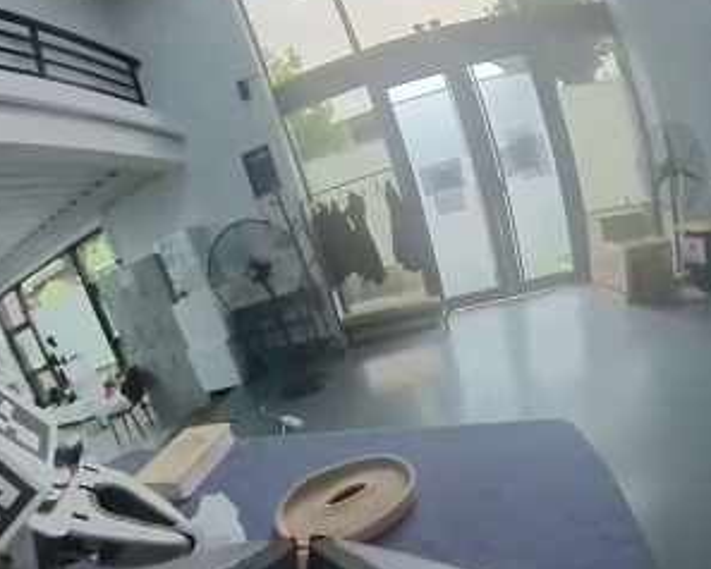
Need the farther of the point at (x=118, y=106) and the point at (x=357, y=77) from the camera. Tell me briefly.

Probably the point at (x=357, y=77).

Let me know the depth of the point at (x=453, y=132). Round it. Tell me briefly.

I'd say 3.6 meters.

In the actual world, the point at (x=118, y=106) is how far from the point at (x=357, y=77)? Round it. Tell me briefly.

Straight line: 2.3 meters.

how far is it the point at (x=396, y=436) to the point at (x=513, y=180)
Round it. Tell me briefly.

I get 3.6 meters.

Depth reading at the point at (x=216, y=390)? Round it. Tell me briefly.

About 3.6 meters from the camera.

